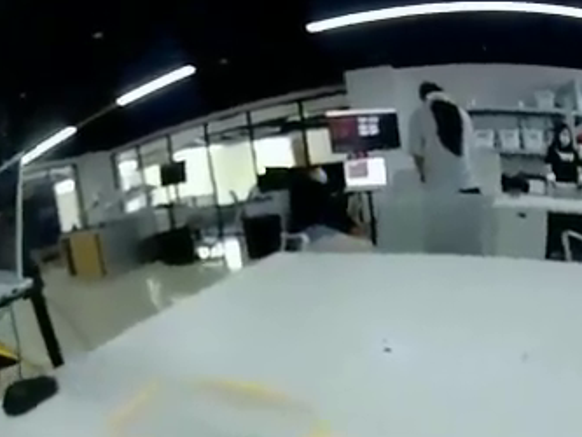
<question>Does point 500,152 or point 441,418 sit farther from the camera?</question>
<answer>point 500,152</answer>
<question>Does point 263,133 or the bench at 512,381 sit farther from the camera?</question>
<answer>point 263,133</answer>
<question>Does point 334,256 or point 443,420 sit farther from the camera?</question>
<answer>point 334,256</answer>
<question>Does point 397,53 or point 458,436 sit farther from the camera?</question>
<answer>point 397,53</answer>
